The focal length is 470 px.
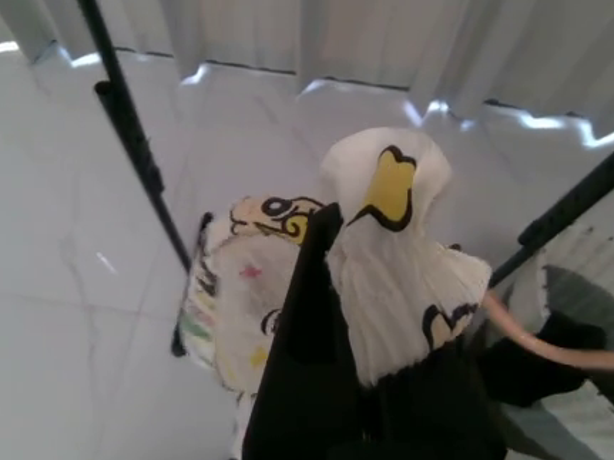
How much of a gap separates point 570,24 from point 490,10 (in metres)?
0.218

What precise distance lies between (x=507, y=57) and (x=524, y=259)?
2.295ft

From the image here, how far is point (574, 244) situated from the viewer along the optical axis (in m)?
0.941

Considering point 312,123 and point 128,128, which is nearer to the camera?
point 128,128

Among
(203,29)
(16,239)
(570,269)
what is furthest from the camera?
(203,29)

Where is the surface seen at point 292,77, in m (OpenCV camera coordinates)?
(-0.047, -0.518, 1.567)

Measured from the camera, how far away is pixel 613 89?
1404mm

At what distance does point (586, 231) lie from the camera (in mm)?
904

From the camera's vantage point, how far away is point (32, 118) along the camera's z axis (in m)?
1.422

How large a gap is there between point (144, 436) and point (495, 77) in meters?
1.357

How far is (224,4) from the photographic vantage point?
4.422 feet

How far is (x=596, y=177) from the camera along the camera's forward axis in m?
0.667

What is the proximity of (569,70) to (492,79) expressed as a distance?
0.742 ft

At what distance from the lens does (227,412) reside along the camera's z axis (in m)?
1.108

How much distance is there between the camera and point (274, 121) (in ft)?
4.881

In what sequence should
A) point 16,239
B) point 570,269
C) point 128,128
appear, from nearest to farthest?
point 128,128 < point 570,269 < point 16,239

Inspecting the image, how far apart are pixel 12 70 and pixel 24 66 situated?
4.1cm

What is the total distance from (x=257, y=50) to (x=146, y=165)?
0.886 m

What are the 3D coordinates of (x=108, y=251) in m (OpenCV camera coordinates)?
(-0.542, 0.060, 1.259)

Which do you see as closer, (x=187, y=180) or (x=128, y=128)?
(x=128, y=128)

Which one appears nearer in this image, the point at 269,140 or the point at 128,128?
the point at 128,128

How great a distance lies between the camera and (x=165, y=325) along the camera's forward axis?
1.187 meters

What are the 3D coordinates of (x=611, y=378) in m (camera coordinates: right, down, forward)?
(0.712, 0.346, 1.067)
